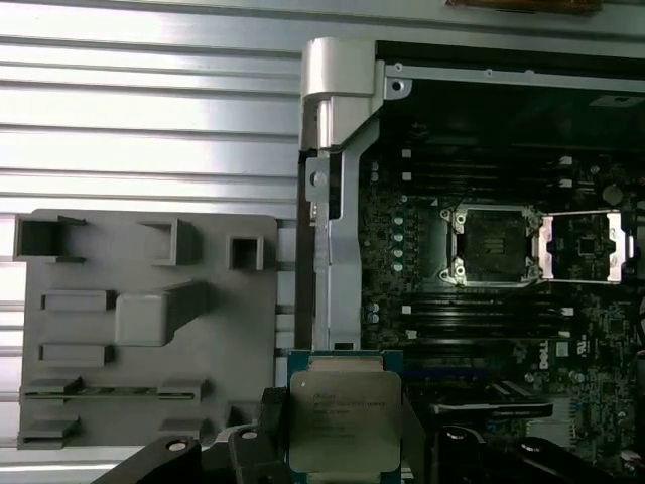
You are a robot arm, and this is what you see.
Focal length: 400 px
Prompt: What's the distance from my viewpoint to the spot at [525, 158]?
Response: 36.8 cm

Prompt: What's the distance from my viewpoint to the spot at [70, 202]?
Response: 36.0 cm

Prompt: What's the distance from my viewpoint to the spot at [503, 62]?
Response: 21.4 cm

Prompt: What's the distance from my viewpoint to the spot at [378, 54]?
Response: 21.0 cm

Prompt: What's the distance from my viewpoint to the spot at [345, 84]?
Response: 20.7 cm

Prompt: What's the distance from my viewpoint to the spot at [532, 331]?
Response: 36.6 cm

